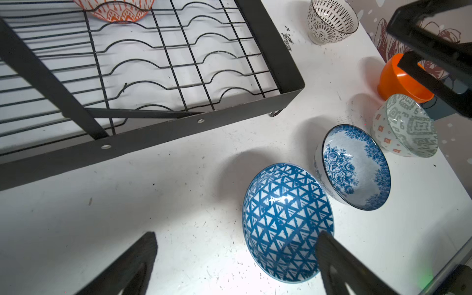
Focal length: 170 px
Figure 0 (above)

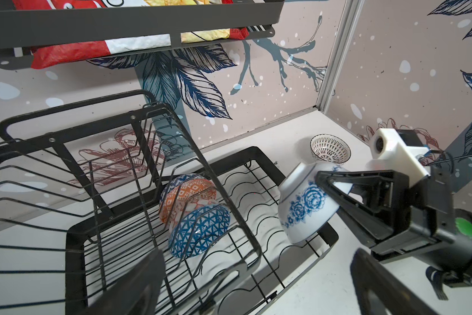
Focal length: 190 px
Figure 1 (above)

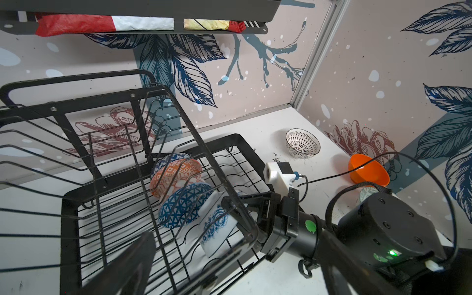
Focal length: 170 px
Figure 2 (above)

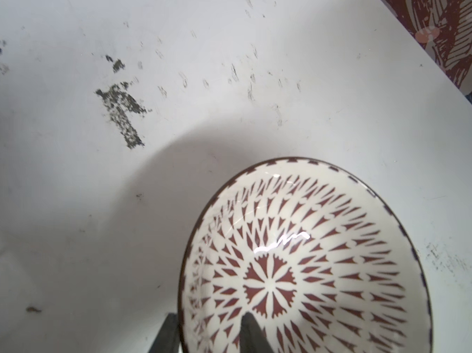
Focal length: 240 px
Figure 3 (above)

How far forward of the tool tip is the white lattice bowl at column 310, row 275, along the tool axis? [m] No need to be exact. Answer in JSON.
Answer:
{"estimate_m": 0.04}
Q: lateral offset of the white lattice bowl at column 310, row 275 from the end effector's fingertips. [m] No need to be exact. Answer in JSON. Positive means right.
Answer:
{"right_m": 0.06}
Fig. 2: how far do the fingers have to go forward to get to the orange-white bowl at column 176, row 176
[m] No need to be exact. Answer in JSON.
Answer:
{"estimate_m": 0.21}
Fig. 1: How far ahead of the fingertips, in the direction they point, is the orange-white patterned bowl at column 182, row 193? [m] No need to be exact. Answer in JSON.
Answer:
{"estimate_m": 0.22}
